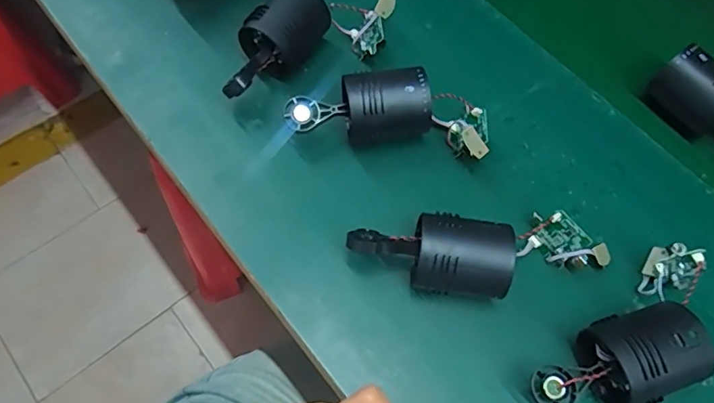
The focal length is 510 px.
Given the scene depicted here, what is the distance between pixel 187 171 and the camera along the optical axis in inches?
16.95

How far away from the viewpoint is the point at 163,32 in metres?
0.483

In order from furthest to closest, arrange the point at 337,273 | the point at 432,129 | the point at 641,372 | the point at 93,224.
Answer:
1. the point at 93,224
2. the point at 432,129
3. the point at 337,273
4. the point at 641,372

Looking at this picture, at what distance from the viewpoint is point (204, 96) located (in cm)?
45.1

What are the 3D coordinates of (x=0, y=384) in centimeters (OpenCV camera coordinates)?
(-67.9, 34.8, 99.6)

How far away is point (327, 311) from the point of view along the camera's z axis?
383mm

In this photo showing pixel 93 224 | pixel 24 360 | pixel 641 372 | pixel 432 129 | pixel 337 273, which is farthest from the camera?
pixel 93 224

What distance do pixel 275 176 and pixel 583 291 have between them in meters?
0.261

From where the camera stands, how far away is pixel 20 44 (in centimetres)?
120.2

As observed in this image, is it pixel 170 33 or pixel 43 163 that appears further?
pixel 43 163

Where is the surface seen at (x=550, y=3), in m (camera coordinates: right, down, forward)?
(0.426, -0.437, 1.121)

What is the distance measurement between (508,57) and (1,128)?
4.331 ft

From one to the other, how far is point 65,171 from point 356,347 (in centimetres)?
113.4

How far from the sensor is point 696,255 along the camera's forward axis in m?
0.365

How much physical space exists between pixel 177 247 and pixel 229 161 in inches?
30.79

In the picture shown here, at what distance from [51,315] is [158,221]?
28.8cm

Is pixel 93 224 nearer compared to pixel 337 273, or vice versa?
pixel 337 273

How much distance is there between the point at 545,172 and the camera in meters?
0.442

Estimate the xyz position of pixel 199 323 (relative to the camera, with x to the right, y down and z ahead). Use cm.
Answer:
(-34.0, 26.3, 112.2)

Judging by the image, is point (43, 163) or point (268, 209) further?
point (43, 163)

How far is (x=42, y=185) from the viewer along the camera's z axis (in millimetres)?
1232

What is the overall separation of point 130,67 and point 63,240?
875 mm

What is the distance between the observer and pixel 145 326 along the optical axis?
110.7 centimetres
